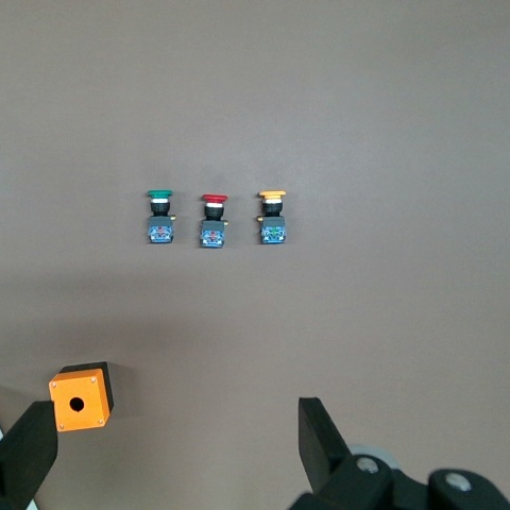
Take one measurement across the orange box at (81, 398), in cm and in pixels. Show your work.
True span ≈ 9.4 cm
Endpoints: (77, 366), (85, 428)
Span in pixels = √((85 − 77)² + (428 − 366)²) = 63 px
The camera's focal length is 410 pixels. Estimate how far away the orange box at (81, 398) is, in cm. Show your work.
Distance from the camera = focal length × true span ÷ span in pixels = 410 × 9.4 ÷ 63 = 61.2 cm
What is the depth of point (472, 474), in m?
0.10
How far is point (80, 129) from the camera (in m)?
0.62
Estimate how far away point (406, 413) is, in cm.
66.3
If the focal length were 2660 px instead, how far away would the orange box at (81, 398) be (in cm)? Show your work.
Distance from the camera = focal length × true span ÷ span in pixels = 2660 × 9.4 ÷ 63 = 396.9 cm
